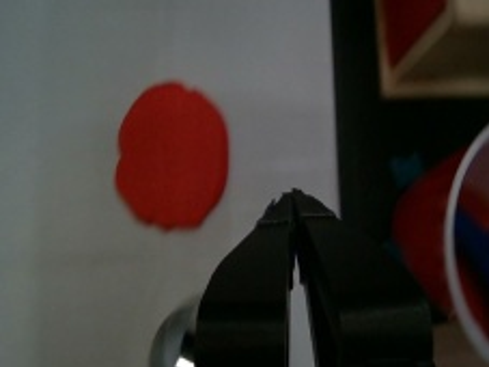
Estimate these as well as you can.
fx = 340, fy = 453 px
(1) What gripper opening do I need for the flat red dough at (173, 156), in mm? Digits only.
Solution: 79
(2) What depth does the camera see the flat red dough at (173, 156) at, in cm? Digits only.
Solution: 24.7
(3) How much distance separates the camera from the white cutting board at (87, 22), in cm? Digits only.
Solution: 25.8
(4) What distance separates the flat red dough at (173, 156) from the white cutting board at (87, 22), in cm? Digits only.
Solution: 10.6
